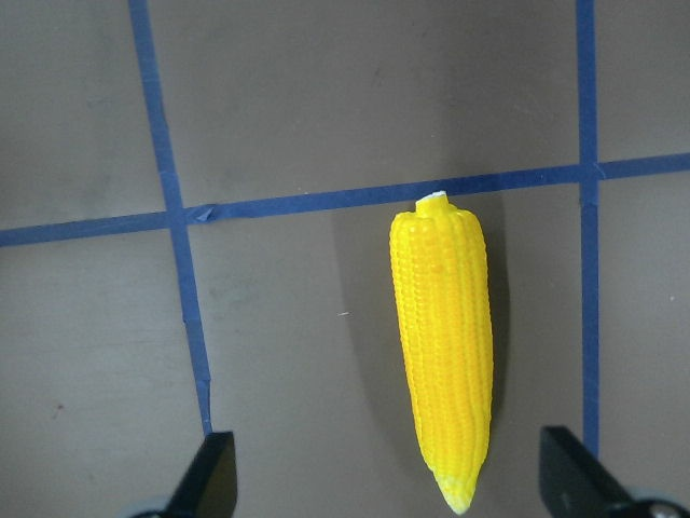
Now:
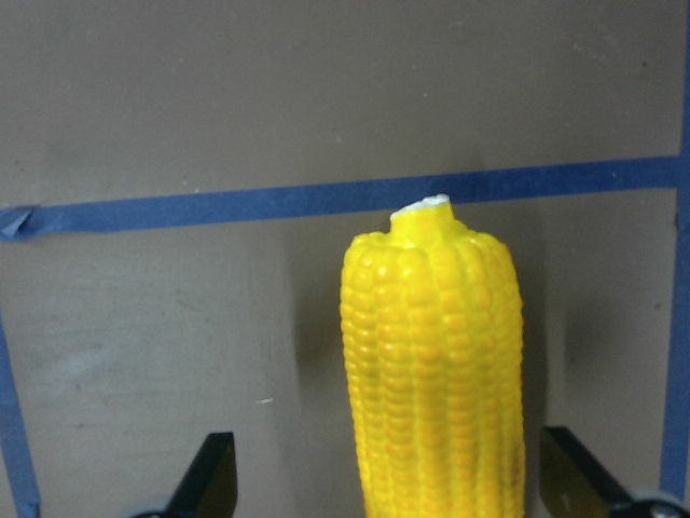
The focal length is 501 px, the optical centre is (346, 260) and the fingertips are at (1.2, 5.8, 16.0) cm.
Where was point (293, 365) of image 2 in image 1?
[360, 292]
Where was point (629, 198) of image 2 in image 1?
[551, 189]
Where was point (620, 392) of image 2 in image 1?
[553, 302]
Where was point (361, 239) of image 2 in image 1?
[400, 215]
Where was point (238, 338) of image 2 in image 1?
[328, 277]
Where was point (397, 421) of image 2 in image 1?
[421, 304]
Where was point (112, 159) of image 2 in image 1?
[259, 176]
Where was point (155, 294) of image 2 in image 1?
[281, 253]
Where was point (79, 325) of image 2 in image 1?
[237, 272]
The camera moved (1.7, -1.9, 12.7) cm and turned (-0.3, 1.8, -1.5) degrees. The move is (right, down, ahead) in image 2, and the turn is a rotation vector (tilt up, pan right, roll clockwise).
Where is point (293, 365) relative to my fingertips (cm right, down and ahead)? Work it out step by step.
Same point in image 1: (360, 292)
Lens distortion: small
Corrected for the turn = (360, 292) rotated by (0.3, -1.8, 1.5) degrees = (343, 290)
Shift in y = 290 - 365 = -75 px
Pixels from centre = 290 - 260 = 30 px
Depth = (focal length * move down - pixels from centre * move ahead) / shift = (501 * (-1.9) - 30 * 12.7) / (-75) = (-951.9 - 381) / (-75) = -1332.9 / (-75) = 17.8 cm
Right of the camera = (x - centre x) * depth / focal length = (293 - 346) * 17.8 / 501 = -1.9 cm
Down from the camera = (y - centre y) * depth / focal length = (365 - 260) * 17.8 / 501 = 3.7 cm
Offset = (right, down, depth) - fingertips = (-1.9, 3.7, 17.8) - (1.2, 5.8, 16.0) = (-3.1, -2.1, 1.8) cm
Between the fingers? no
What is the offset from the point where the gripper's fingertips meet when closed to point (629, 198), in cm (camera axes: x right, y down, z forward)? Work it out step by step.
Same point in image 1: (551, 189)
Lens distortion: small
Corrected for the turn = (551, 189) rotated by (0.3, -1.8, 1.5) degrees = (535, 192)
Shift in x = 535 - 629 = -94 px
Pixels from centre = 535 - 346 = 189 px
Depth = (focal length * move right - pixels from centre * move ahead) / shift = (501 * 1.7 - 189 * 12.7) / (-94) = (851.7 - 2400.3) / (-94) = -1548.6 / (-94) = 16.5 cm
Right of the camera = (x - centre x) * depth / focal length = (629 - 346) * 16.5 / 501 = 9.3 cm
Down from the camera = (y - centre y) * depth / focal length = (198 - 260) * 16.5 / 501 = -2.0 cm
Offset = (right, down, depth) - fingertips = (9.3, -2.0, 16.5) - (1.2, 5.8, 16.0) = (8.1, -7.8, 0.5) cm
Between the fingers? no
